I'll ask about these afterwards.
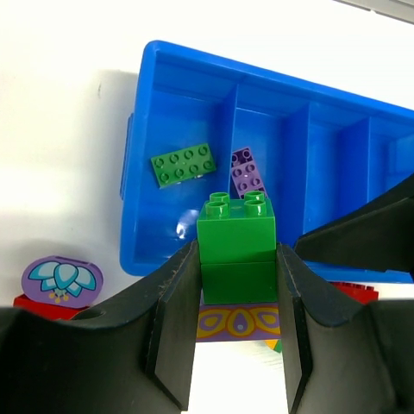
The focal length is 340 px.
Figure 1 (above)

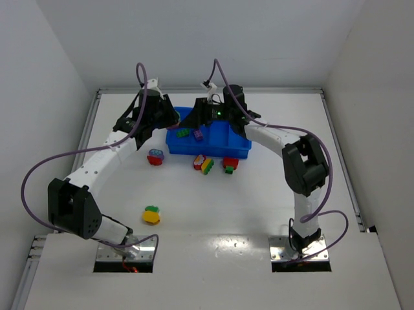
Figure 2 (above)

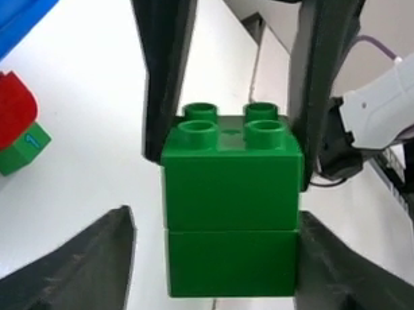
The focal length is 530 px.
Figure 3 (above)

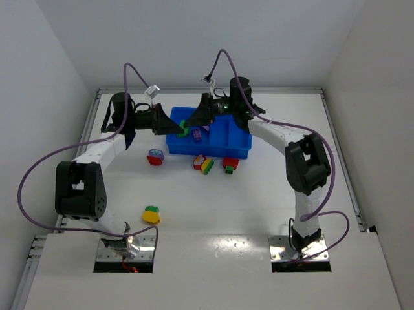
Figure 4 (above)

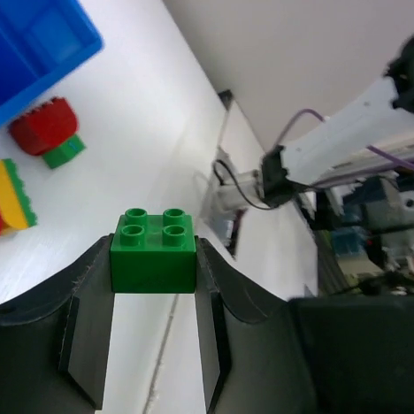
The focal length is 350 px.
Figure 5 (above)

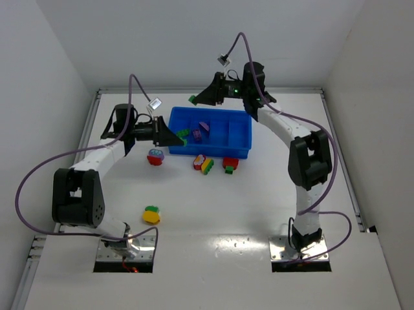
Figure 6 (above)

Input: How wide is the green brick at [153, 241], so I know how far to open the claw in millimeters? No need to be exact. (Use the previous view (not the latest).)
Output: 32
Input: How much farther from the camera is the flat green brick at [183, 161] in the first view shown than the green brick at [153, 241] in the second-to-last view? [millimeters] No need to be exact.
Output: 219
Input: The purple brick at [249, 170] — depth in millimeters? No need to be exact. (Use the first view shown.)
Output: 365
